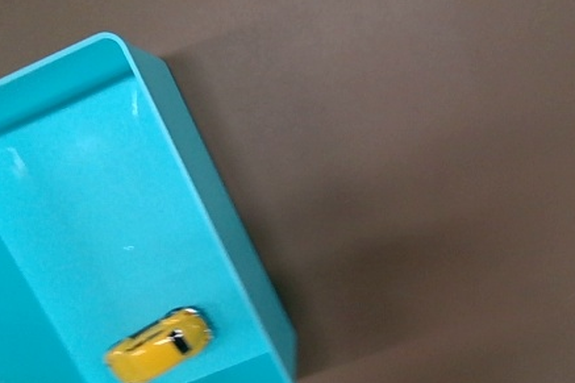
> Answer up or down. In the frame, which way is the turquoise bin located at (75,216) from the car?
Up
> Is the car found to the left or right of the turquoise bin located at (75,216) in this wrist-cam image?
Right
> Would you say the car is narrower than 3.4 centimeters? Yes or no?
No
